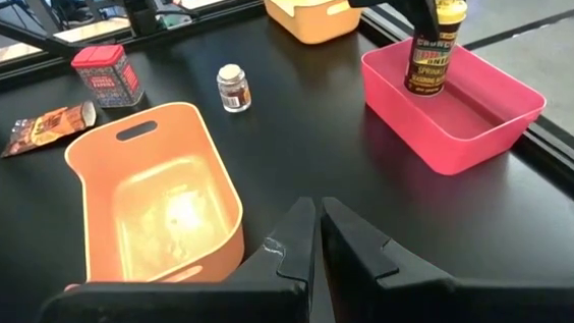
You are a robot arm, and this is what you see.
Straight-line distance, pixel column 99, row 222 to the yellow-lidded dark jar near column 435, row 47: 16 inches.
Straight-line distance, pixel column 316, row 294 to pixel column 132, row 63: 21 inches.
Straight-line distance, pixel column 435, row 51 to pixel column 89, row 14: 127 inches.
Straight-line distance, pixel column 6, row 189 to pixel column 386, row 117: 20 inches.
